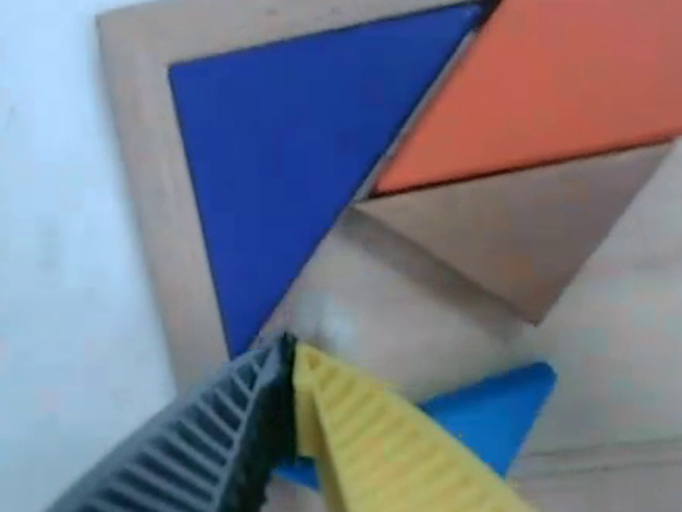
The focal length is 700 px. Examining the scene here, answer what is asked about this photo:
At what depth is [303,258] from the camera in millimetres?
110

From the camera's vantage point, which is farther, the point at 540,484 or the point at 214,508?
the point at 540,484

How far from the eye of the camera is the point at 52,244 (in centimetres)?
12.0

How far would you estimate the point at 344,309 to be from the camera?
118mm

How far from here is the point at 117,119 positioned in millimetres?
110

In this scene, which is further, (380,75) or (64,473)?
(64,473)

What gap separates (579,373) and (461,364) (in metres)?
0.019

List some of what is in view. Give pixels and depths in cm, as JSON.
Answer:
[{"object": "light blue triangle", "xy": [504, 408], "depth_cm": 11.3}, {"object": "dark blue triangle", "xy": [286, 150], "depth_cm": 10.6}, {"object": "tan triangle", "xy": [523, 228], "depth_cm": 10.8}, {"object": "orange parallelogram", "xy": [614, 50], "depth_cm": 10.0}, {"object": "wooden tray", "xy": [144, 206], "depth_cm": 11.3}]

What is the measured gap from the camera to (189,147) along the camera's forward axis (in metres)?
0.108

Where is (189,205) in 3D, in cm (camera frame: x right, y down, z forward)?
(-2.4, -0.8, 11.0)

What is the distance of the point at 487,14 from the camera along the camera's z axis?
3.99 inches

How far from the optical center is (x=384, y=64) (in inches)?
4.05

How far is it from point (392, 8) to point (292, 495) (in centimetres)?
8.3

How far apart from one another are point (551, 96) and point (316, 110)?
0.034 m

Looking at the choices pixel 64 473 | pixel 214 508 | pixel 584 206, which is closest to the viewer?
pixel 214 508

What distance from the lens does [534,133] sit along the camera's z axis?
10.3 cm

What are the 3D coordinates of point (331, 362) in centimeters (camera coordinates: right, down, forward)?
(-0.2, 1.8, 11.6)
